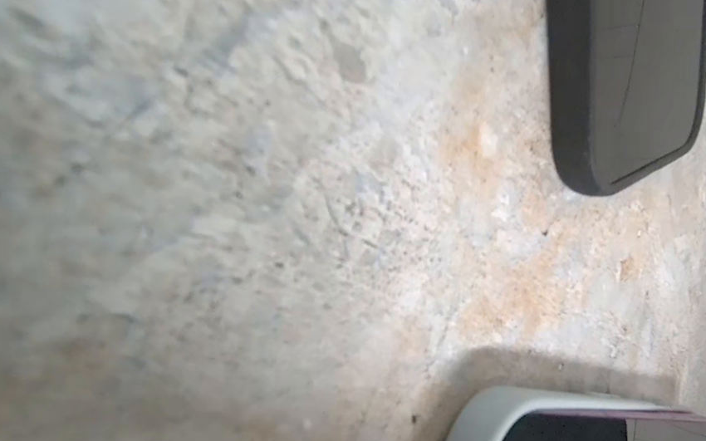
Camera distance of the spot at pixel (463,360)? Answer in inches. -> 4.2 in, roughly.
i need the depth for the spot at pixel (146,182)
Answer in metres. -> It's roughly 0.068 m from the lens.
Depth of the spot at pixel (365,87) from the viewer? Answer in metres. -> Roughly 0.086 m.
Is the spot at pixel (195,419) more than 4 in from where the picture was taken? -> no
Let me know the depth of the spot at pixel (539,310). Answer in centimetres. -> About 12.3 cm.
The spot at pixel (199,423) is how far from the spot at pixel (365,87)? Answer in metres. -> Roughly 0.049 m in a straight line.
